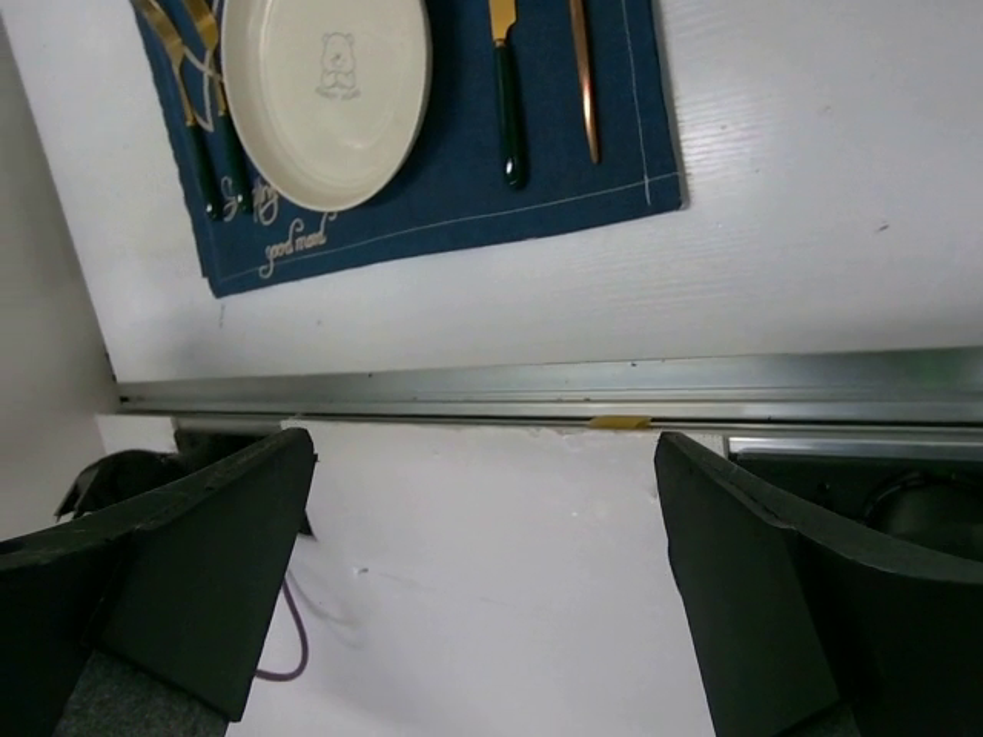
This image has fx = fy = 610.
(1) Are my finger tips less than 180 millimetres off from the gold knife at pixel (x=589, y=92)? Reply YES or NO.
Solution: NO
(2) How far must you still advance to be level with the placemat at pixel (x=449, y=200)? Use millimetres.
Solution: ~266 millimetres
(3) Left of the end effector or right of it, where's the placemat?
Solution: left
